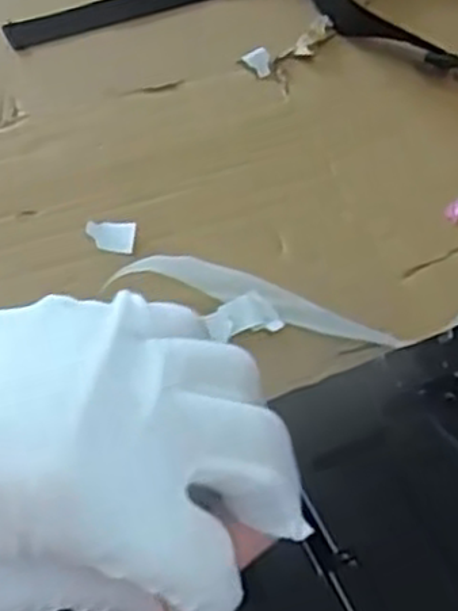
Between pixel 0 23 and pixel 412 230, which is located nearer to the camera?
pixel 412 230

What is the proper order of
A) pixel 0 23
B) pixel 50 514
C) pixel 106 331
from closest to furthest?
pixel 50 514
pixel 106 331
pixel 0 23

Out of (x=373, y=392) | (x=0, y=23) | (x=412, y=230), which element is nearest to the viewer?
(x=373, y=392)

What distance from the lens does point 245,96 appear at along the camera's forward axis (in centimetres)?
53.1

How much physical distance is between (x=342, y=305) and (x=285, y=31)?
0.192 metres

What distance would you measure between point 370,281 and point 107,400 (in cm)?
27.5

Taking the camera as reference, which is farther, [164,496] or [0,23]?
[0,23]

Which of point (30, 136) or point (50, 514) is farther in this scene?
point (30, 136)

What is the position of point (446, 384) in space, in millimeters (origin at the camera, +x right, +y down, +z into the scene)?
(71, 25, 314)

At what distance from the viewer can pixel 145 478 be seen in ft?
0.725

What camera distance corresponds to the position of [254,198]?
0.495m

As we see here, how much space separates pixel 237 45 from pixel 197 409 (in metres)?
0.363

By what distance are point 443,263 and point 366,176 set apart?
0.064 meters

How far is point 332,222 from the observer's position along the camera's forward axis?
1.615 feet

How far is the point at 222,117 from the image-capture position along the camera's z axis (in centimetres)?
52.2

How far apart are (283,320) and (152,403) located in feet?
0.761

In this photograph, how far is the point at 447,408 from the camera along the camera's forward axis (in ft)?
1.042

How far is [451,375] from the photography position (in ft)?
1.028

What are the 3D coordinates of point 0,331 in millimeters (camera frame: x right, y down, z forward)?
(-62, 7, 246)

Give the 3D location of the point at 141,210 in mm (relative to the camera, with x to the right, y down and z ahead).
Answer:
(-47, -51, 482)

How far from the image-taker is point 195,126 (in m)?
0.516

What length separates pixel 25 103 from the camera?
20.16 inches

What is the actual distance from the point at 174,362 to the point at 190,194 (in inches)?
10.29
